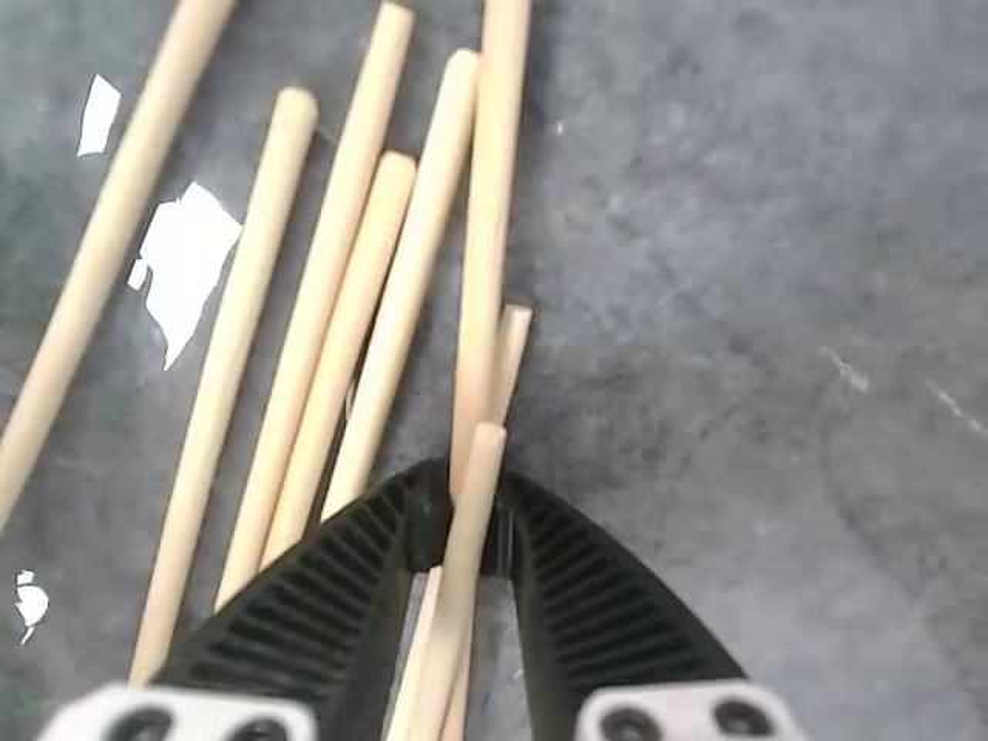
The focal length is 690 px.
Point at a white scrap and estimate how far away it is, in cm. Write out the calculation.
Pixel: (187, 255)
Edge pixels: (137, 257), (213, 291)
Size in the image = √((213 − 137)² + (291 − 257)²) = 83 px
True size ≈ 1.2 cm
Distance from the camera = focal length × true size / size in the image = 690 × 1.2 / 83 = 10.0 cm
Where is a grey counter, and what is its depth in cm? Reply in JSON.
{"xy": [741, 309], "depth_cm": 10.5}
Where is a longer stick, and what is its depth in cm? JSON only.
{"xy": [499, 186], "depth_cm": 9.4}
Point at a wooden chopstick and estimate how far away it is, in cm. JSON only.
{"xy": [463, 573], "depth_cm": 10.8}
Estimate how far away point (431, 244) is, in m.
0.099
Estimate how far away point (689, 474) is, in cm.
11.5
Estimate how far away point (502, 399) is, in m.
0.107
